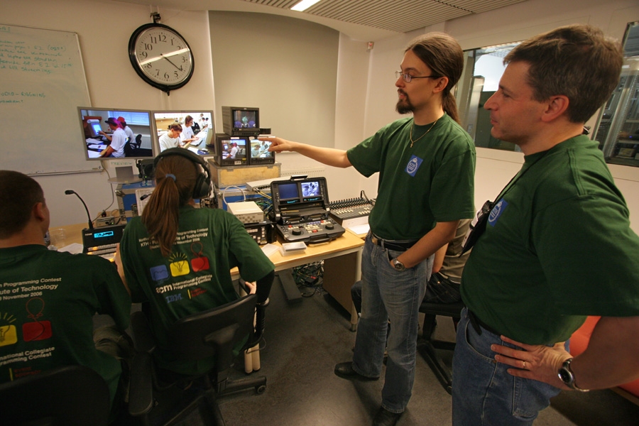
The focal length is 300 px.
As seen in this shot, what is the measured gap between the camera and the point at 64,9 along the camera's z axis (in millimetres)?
2750

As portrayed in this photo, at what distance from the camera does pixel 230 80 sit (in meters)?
3.61

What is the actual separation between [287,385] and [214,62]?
11.1 feet

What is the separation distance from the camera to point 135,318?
1.30 metres

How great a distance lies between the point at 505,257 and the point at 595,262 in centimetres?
21

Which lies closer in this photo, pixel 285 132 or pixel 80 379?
pixel 80 379

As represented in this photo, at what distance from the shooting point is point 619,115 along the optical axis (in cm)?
226

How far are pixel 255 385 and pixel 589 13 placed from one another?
11.7 ft

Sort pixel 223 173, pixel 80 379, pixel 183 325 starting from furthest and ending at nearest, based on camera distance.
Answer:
pixel 223 173 → pixel 183 325 → pixel 80 379

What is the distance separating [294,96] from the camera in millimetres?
4062

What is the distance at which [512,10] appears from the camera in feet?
8.91

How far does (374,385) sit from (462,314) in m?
1.10

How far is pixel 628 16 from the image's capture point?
2.13 meters

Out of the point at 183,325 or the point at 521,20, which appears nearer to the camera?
the point at 183,325

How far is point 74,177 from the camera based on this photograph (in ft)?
10.2

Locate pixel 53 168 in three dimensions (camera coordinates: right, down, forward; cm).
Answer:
(-264, -44, 299)

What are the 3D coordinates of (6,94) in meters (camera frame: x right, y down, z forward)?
(-2.78, -1.05, 2.67)

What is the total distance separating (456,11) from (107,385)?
12.4 ft

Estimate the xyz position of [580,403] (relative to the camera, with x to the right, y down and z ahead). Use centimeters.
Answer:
(155, 113, 179)

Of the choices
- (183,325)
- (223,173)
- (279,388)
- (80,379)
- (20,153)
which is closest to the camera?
(80,379)

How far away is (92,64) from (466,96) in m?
3.86

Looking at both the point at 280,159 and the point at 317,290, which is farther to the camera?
the point at 280,159

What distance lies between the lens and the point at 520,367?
0.80m
